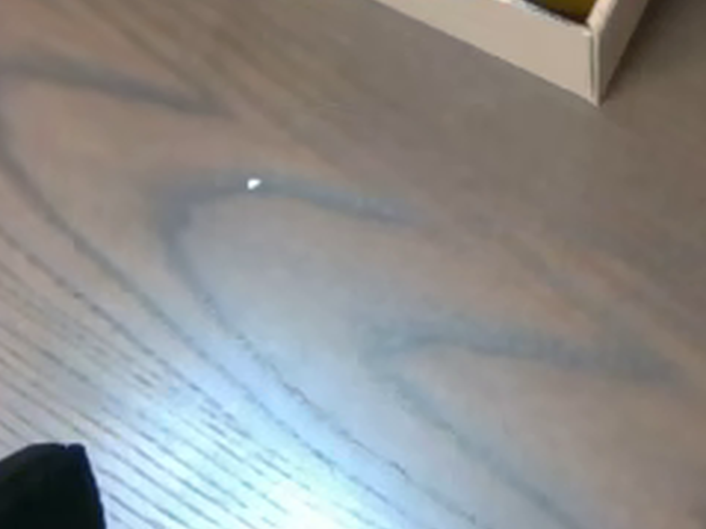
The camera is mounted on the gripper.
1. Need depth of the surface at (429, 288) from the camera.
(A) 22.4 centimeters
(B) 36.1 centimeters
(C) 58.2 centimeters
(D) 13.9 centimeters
(B) 36.1 centimeters
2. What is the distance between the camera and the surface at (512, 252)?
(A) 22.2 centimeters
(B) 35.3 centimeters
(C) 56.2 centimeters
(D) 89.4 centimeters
(B) 35.3 centimeters
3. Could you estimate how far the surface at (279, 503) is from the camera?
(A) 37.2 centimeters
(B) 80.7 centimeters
(A) 37.2 centimeters
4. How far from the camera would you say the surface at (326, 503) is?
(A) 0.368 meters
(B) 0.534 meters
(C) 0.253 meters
(A) 0.368 meters
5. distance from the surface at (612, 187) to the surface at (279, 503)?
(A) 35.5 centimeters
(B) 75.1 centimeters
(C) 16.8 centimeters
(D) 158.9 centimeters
(C) 16.8 centimeters
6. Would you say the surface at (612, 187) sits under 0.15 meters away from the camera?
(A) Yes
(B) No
(B) No
